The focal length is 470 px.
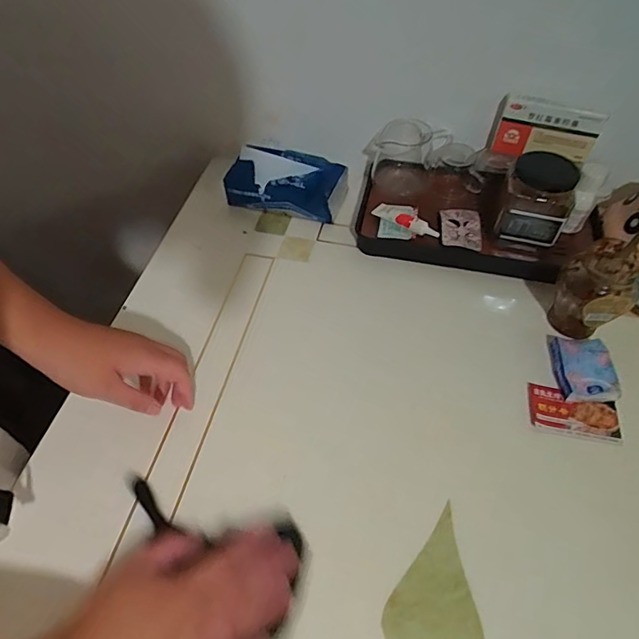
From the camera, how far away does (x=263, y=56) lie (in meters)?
0.57

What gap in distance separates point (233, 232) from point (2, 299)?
13.02 inches

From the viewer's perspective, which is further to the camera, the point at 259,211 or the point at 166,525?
the point at 259,211

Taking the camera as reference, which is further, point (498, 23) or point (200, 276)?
point (200, 276)

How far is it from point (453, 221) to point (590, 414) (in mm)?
282

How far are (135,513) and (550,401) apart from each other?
0.43 meters

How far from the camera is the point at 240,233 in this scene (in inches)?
25.92

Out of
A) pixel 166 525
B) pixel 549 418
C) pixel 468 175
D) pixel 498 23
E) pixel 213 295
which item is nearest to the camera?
pixel 498 23

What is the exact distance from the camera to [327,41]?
48.1cm

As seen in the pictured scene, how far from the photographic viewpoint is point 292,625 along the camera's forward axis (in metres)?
0.38

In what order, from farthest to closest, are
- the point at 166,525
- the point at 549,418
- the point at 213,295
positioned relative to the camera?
1. the point at 213,295
2. the point at 549,418
3. the point at 166,525

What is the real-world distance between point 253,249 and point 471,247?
0.28 meters

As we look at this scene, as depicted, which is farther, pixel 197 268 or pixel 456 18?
pixel 197 268

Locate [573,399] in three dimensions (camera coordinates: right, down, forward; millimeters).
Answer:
(270, 85, 500)

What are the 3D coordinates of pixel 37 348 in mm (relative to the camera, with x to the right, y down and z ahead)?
(-234, 24, 391)

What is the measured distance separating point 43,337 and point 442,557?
388 millimetres

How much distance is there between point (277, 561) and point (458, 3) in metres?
0.47

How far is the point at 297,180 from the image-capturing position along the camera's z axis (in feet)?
2.07

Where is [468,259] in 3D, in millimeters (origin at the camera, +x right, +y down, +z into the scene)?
(192, -78, 607)

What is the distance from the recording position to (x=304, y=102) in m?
0.62

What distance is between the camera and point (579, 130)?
0.59m

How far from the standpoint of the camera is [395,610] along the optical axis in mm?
390

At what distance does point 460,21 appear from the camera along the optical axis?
0.40 meters
